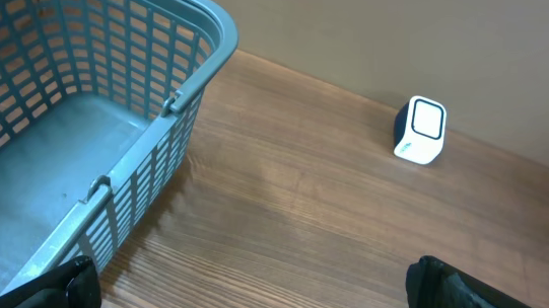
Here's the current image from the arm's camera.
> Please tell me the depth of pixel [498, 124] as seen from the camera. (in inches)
It's 32.0 inches away.
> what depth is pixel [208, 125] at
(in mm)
About 647 millimetres.
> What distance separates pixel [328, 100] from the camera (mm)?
About 784 millimetres.
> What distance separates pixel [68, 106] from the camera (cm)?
Its depth is about 56.8 centimetres.
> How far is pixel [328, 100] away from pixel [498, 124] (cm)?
Looks like 41.8 centimetres.
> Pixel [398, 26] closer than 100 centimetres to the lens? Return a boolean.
True
